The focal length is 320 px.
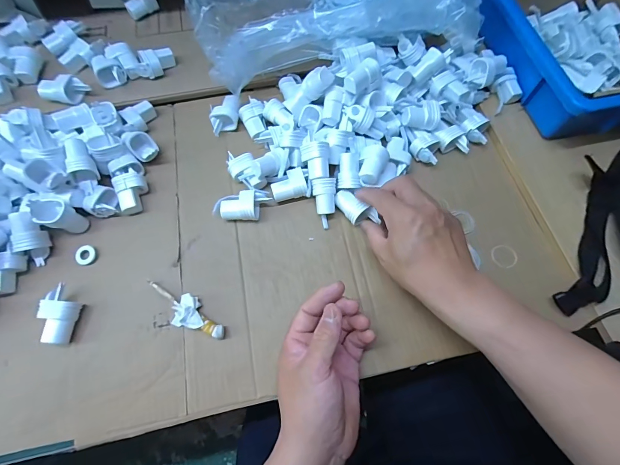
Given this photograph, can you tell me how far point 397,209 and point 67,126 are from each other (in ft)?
1.412

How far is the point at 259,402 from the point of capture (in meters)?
0.335

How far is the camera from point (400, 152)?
16.81 inches

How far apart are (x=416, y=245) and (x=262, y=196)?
190 mm

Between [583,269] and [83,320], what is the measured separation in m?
0.569

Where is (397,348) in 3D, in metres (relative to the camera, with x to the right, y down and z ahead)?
(0.097, 0.129, 0.359)

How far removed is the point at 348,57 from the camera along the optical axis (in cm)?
40.9

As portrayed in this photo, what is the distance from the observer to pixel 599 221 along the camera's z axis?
0.396m

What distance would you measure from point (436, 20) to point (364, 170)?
0.227 meters

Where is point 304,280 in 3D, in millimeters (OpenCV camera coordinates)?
(-6, 57, 383)

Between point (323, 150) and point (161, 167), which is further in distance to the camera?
point (161, 167)

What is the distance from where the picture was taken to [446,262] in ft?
1.001

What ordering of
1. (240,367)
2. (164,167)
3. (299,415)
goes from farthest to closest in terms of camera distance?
(164,167) > (240,367) > (299,415)

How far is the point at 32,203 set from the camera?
0.352m

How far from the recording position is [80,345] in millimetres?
350

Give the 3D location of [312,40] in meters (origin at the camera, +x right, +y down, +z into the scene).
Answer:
(0.003, -0.253, 0.424)

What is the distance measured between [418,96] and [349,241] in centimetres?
24.0

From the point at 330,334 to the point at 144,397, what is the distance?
0.213 meters

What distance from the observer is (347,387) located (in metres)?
0.307

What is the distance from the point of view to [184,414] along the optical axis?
33.1 centimetres

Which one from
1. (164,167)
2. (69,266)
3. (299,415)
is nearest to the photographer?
(299,415)

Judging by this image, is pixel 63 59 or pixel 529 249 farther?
pixel 63 59

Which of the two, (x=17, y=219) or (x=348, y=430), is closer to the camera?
(x=348, y=430)
